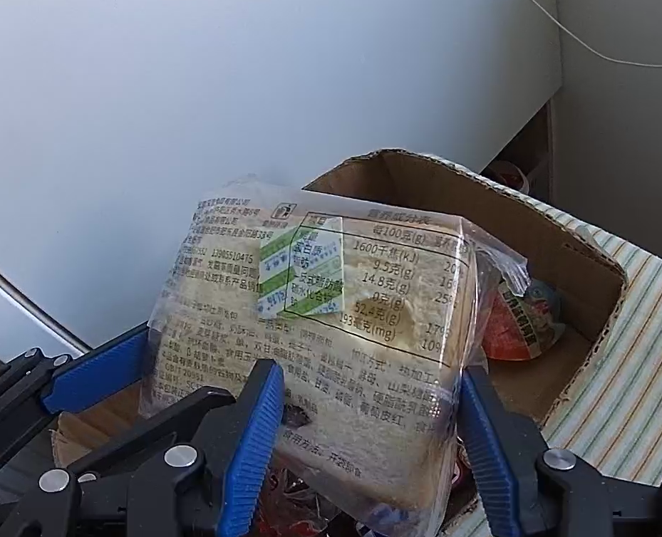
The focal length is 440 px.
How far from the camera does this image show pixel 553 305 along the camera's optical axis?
192 mm

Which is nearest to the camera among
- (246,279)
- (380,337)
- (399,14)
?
(380,337)

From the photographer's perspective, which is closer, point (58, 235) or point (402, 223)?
point (402, 223)

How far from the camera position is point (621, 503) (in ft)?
0.20

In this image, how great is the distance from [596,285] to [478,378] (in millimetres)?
97

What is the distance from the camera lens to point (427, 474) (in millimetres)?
99

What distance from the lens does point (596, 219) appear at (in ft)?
2.06

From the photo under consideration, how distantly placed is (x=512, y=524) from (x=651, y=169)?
605 mm

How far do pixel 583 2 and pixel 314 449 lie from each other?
1.829 ft

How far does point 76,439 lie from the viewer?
20.9 centimetres

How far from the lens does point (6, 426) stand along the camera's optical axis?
12.2 cm

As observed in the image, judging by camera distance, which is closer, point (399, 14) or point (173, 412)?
point (173, 412)

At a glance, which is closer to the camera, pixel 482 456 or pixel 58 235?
pixel 482 456

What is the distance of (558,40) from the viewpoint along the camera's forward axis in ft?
1.52

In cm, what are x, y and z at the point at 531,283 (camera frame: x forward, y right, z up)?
(20.1, 9.9, -0.8)

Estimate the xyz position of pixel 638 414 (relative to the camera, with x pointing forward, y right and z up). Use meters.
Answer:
(0.159, 0.141, -0.070)

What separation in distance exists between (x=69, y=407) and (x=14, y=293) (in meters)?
0.13

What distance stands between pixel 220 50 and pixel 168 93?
1.63 inches

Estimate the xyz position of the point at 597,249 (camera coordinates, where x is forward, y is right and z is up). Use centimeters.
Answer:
(15.1, 10.6, 0.7)

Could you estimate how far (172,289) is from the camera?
15.4 cm

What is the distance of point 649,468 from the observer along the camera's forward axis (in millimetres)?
142

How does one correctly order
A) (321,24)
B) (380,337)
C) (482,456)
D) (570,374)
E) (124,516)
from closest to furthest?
(124,516), (482,456), (380,337), (570,374), (321,24)

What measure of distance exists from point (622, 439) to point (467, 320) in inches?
5.07
